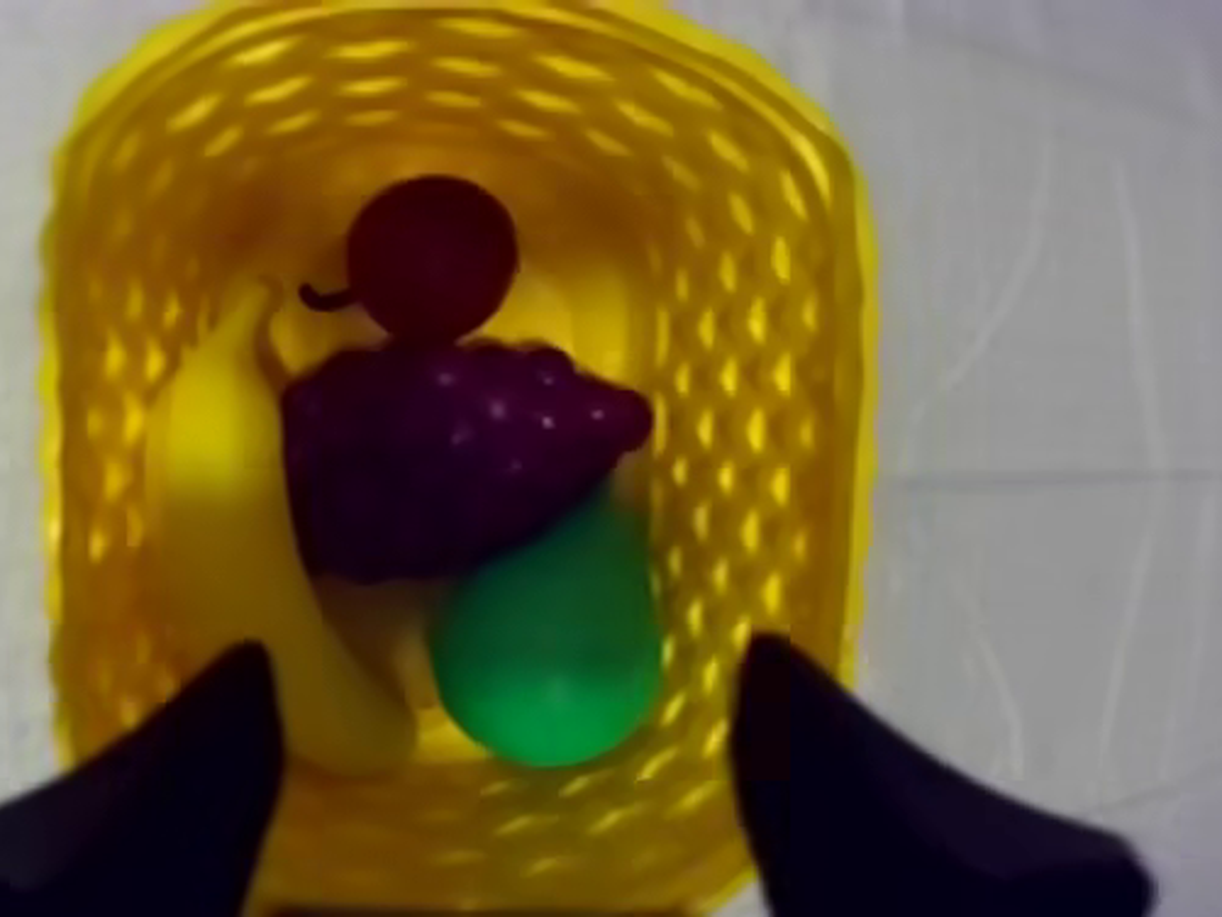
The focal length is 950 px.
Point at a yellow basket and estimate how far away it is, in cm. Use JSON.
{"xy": [781, 367], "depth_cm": 23.6}
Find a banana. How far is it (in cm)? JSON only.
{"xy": [240, 547], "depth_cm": 21.1}
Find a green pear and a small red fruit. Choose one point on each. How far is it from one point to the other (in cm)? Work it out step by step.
Green pear: pixel (552, 640), depth ≈ 23.4 cm
Small red fruit: pixel (430, 247), depth ≈ 24.0 cm
Offset in the image plane ≈ 10.5 cm
Depth offset = 24.0 − 23.4 = 0.6 cm
Total distance = √(offset in the image plane² + depth offset²) = √(10.5² + 0.6²) = 10.5 cm
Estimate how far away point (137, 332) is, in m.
0.20
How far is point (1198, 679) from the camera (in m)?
0.38
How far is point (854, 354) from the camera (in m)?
0.20
